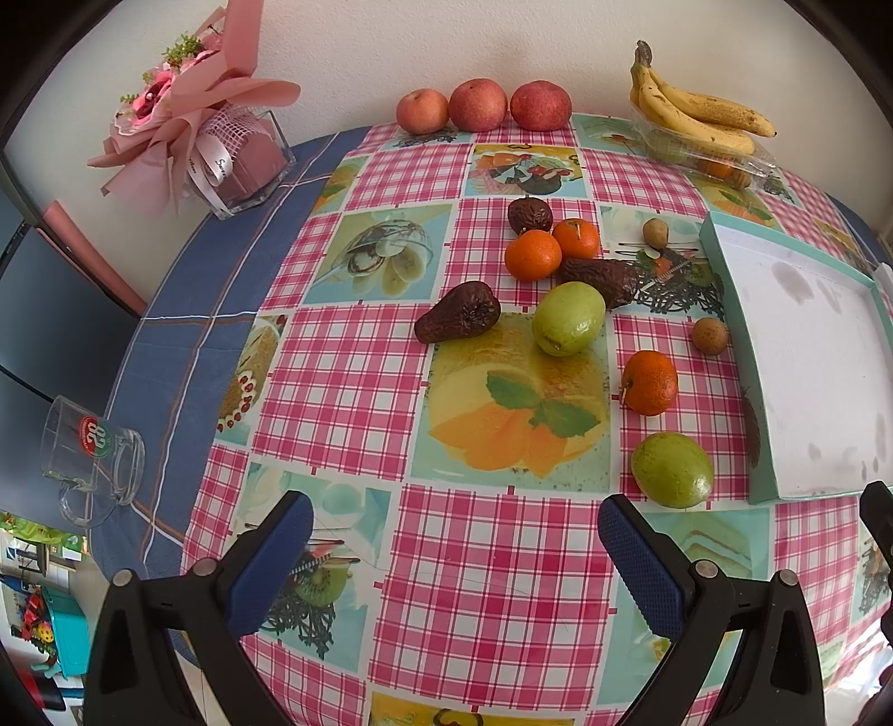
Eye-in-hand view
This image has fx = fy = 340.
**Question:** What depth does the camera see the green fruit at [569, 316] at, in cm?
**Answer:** 17.9 cm

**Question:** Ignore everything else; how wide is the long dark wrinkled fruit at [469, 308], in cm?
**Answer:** 2.9 cm

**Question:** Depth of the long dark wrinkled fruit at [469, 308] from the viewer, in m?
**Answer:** 0.198 m

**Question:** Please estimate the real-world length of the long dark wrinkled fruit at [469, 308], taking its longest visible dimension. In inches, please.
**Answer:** 2.1 in

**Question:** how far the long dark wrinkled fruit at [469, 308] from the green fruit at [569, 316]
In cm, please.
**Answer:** 5.8 cm

